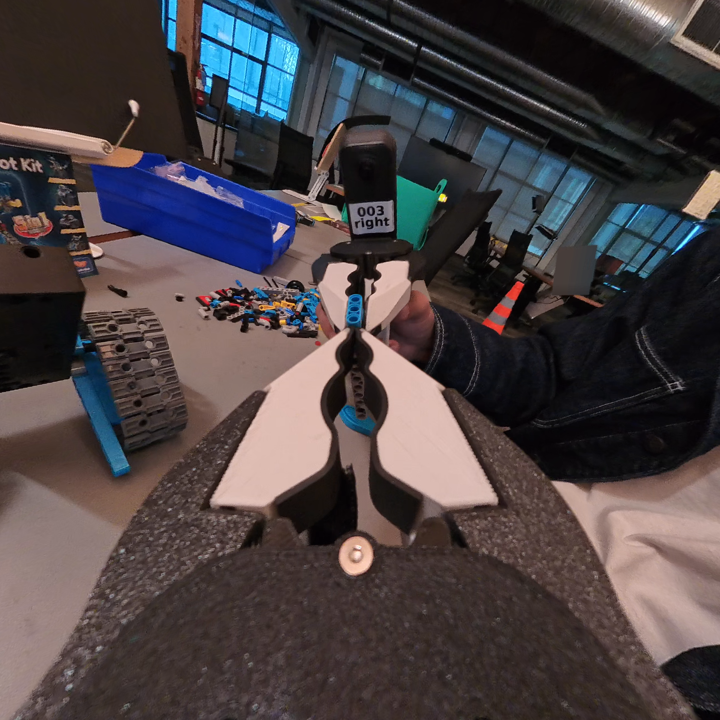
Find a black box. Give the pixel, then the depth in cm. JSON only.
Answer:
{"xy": [35, 311], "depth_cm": 13.1}

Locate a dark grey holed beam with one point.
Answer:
(356, 383)

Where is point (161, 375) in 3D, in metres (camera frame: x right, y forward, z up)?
(-0.135, 0.206, -0.010)

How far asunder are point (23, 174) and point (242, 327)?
0.773ft

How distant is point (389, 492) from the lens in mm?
72

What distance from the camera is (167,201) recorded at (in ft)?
1.579

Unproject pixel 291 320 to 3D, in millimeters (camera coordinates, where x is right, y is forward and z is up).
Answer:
(-100, 442, 58)

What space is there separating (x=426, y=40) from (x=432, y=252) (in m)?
5.222

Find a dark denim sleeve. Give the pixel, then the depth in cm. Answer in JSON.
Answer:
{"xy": [545, 366], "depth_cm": 39.8}

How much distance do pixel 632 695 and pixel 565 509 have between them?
0.092 feet

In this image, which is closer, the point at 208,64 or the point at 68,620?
the point at 68,620

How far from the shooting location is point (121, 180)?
46.5cm

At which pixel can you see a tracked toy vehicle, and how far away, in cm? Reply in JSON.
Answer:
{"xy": [132, 374], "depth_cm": 19.3}

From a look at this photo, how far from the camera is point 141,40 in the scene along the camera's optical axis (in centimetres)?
37.8

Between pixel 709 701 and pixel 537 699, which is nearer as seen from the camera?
pixel 537 699

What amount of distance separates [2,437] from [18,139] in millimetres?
268

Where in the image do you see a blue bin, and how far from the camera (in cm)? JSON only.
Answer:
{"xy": [187, 210], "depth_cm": 48.9}

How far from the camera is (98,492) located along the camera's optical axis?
18.6 cm

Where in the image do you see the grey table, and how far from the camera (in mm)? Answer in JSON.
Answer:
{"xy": [233, 362], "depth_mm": 330}

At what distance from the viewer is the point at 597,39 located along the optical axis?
2676mm

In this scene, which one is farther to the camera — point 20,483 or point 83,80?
point 83,80

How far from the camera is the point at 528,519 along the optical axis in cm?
6.1

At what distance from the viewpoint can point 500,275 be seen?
3.554 m
